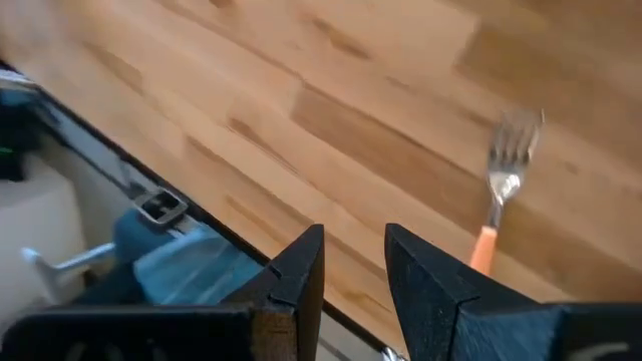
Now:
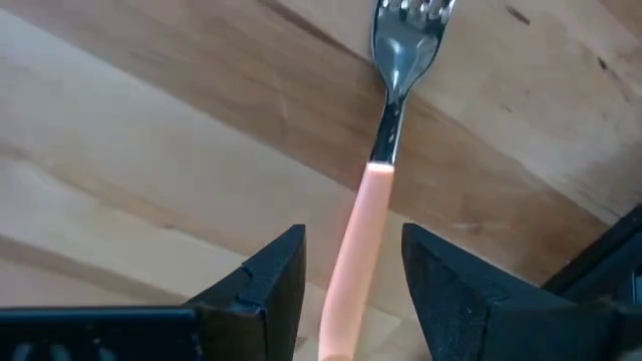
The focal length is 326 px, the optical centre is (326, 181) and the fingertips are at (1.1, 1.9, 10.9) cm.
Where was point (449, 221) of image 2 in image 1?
[540, 266]
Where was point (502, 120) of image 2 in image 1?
[571, 217]
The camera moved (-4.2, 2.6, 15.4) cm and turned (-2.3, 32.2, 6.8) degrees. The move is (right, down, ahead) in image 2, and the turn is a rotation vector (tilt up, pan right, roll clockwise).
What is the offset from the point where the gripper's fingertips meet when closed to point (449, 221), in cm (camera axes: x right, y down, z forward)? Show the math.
In image 1: (540, 266)
Lens distortion: small
With the camera's turn undone = (540, 266) rotated by (2.3, -32.2, -6.8) degrees = (338, 227)
Shift in x = 338 − 449 = -111 px
Pixels from centre = 338 − 326 = 12 px
Depth = (focal length × move right − pixels from centre × move ahead) ÷ shift = (326 × (-4.2) − 12 × 15.4) ÷ (-111) = (-1369.2 − 184.8) ÷ (-111) = -1554 ÷ (-111) = 14.0 cm
Right of the camera = (x − centre x) × depth ÷ focal length = (449 − 326) × 14.0 ÷ 326 = 5.3 cm
Down from the camera = (y − centre y) × depth ÷ focal length = (221 − 181) × 14.0 ÷ 326 = 1.7 cm
From the fingertips = (right, down, depth) − fingertips = (5.3, 1.7, 14.0) − (1.1, 1.9, 10.9) = (4.2, -0.2, 3.1) cm
Would the fingertips close on that exact spot? no
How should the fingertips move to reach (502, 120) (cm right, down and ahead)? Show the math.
In image 1: (571, 217)
Lens distortion: small
With the camera's turn undone = (571, 217) rotated by (2.3, -32.2, -6.8) degrees = (354, 184)
Shift in x = 354 − 502 = -148 px
Pixels from centre = 354 − 326 = 28 px
Depth = (focal length × move right − pixels from centre × move ahead) ÷ shift = (326 × (-4.2) − 28 × 15.4) ÷ (-148) = (-1369.2 − 431.2) ÷ (-148) = -1800.4 ÷ (-148) = 12.2 cm
Right of the camera = (x − centre x) × depth ÷ focal length = (502 − 326) × 12.2 ÷ 326 = 6.6 cm
Down from the camera = (y − centre y) × depth ÷ focal length = (120 − 181) × 12.2 ÷ 326 = -2.3 cm
From the fingertips = (right, down, depth) − fingertips = (6.6, -2.3, 12.2) − (1.1, 1.9, 10.9) = (5.5, -4.2, 1.3) cm
Would the fingertips close on that exact spot? no
